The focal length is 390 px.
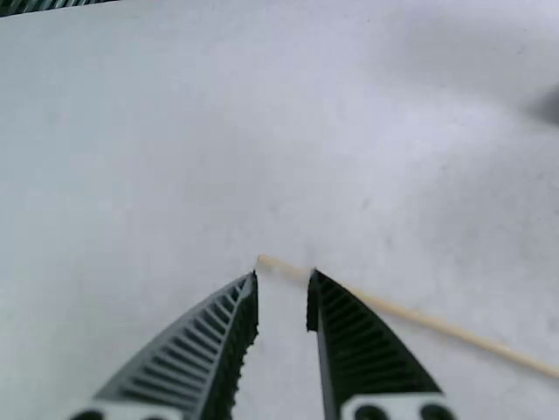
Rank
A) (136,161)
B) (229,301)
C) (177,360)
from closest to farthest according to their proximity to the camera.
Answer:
1. (177,360)
2. (229,301)
3. (136,161)

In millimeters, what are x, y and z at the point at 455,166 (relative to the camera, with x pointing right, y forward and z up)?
(105, 237, 26)

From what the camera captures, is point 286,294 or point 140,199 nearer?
point 286,294

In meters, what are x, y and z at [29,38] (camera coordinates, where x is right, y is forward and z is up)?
(-0.245, 0.385, 0.168)

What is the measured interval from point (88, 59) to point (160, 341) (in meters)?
0.333

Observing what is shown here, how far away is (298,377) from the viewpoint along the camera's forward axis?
18.9 cm

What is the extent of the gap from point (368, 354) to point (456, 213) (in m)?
0.153

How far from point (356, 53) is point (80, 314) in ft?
0.851

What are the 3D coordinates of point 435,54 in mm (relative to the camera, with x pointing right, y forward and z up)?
(113, 288, 114)

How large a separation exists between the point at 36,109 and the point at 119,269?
0.598 feet

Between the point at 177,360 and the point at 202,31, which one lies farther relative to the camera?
the point at 202,31

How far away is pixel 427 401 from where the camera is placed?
0.078 m

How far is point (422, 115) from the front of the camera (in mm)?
261

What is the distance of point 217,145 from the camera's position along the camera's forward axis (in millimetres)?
275

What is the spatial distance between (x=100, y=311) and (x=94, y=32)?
27.8 cm

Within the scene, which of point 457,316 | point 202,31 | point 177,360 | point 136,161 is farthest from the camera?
point 202,31

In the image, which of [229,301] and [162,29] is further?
[162,29]

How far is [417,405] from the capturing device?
7.7 centimetres

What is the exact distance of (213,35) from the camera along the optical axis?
34.2 cm

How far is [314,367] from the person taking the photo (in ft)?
0.626

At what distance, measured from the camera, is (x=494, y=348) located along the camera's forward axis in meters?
0.183

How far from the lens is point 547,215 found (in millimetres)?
213

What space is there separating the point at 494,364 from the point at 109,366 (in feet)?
0.617
